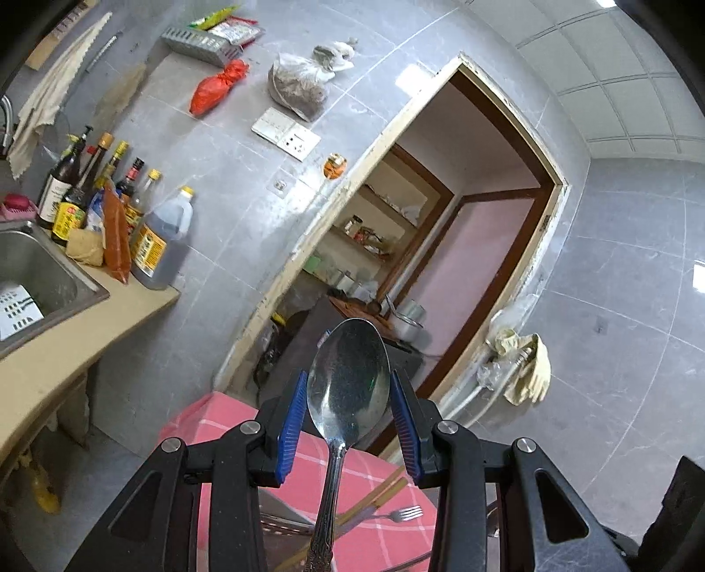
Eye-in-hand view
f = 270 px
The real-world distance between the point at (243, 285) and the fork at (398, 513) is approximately 62.9 cm.
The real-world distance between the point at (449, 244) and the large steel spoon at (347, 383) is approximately 184.5 cm.
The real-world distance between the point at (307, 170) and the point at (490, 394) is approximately 91.0 cm.
